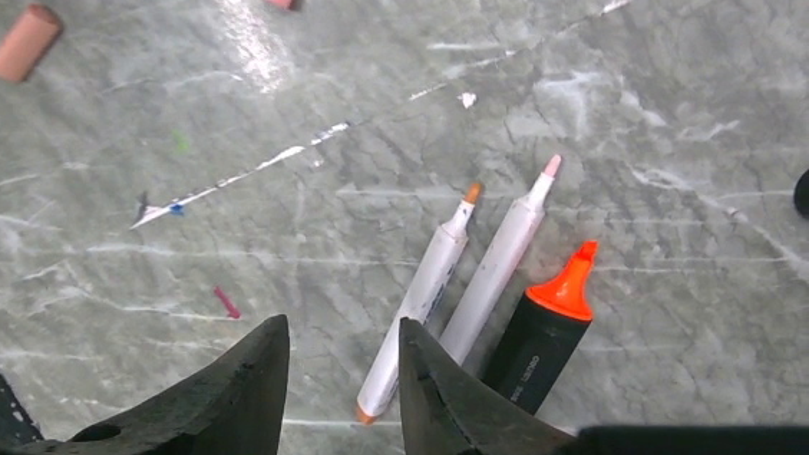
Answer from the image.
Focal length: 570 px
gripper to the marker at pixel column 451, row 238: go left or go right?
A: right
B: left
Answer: A
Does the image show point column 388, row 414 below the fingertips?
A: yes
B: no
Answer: A
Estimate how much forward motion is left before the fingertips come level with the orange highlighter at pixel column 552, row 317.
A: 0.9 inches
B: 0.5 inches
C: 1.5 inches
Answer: C
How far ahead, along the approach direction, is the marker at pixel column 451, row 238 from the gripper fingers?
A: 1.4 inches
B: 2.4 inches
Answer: B
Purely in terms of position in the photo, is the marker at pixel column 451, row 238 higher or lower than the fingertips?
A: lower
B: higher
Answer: B
